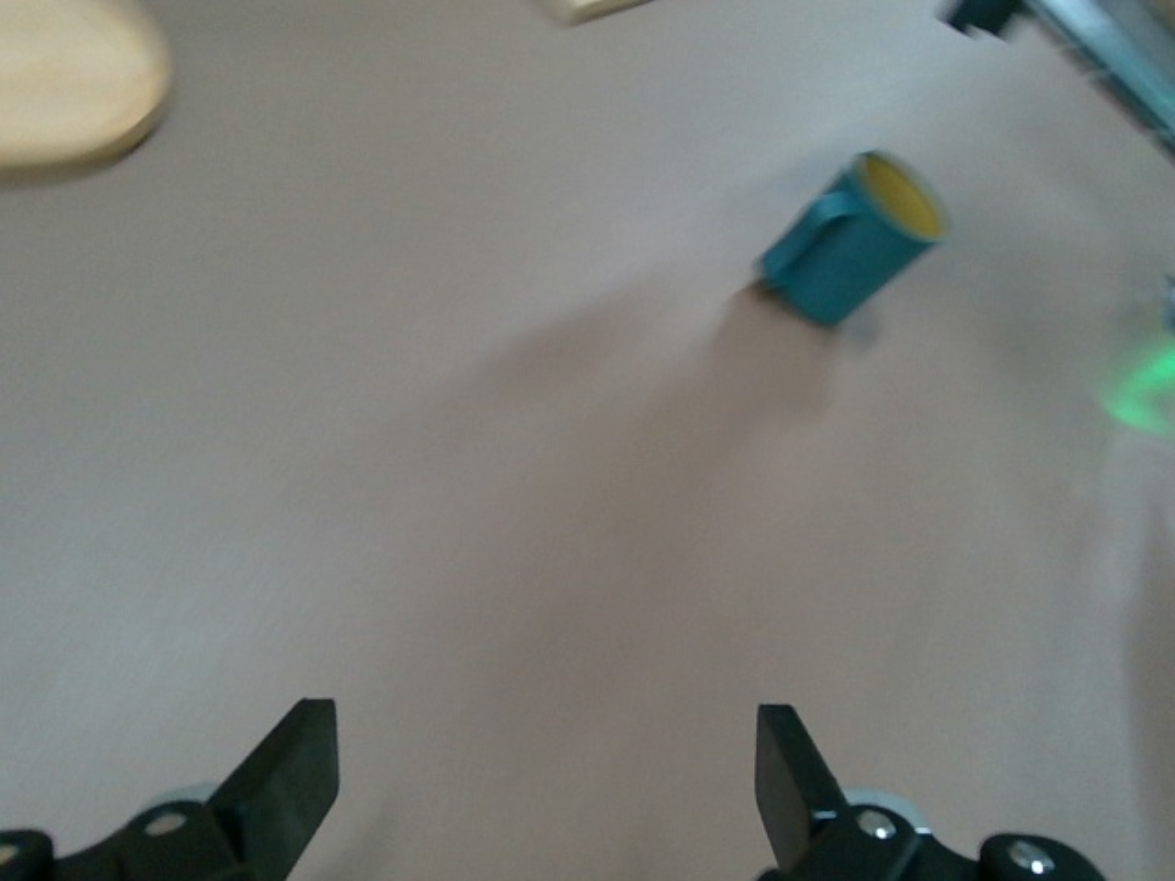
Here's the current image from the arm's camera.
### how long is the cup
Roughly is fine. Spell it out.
one hundred twenty-one millimetres

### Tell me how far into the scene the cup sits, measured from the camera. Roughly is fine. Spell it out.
four hundred forty-three millimetres

